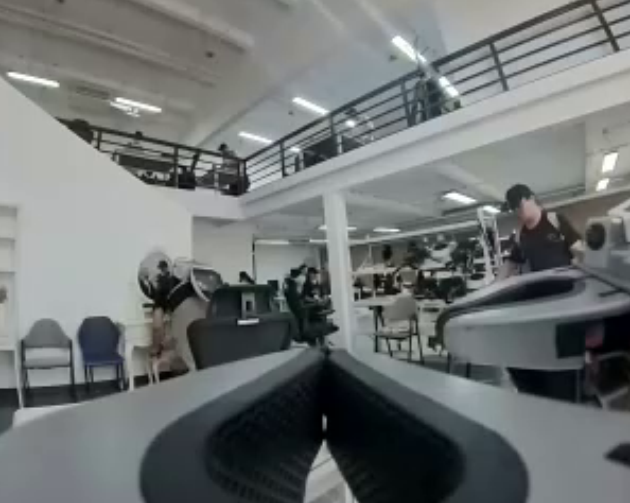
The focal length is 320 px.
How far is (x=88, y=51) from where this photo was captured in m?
4.533

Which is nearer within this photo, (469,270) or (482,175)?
(469,270)

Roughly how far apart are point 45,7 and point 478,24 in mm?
6670

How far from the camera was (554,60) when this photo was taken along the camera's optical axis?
8.325 feet

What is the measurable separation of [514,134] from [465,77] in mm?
1199

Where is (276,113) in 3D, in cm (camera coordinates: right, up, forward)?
(-82.3, 291.1, 632.8)

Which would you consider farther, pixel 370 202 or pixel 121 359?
pixel 370 202

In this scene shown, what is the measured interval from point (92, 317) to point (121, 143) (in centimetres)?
307.8

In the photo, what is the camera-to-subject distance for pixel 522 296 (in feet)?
0.690

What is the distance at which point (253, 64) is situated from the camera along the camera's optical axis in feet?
18.109

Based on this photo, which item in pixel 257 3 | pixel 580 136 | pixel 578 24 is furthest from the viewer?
pixel 257 3

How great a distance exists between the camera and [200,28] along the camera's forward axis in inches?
178.24

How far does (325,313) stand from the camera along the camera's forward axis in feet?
14.449

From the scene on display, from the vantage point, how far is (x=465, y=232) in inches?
141.11

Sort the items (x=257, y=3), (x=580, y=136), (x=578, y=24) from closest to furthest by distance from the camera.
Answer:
(x=578, y=24) < (x=580, y=136) < (x=257, y=3)

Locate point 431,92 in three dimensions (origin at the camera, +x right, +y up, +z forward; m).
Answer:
(1.579, 2.094, 3.784)

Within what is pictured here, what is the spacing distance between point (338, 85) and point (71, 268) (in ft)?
17.480

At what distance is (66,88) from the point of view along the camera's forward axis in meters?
5.101

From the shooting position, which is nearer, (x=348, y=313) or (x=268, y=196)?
(x=348, y=313)

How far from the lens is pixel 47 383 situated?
2.536 m

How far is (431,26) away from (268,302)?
514.6cm

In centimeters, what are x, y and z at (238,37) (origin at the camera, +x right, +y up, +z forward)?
(-139.4, 378.8, 483.0)

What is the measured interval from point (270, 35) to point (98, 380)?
5.872 metres
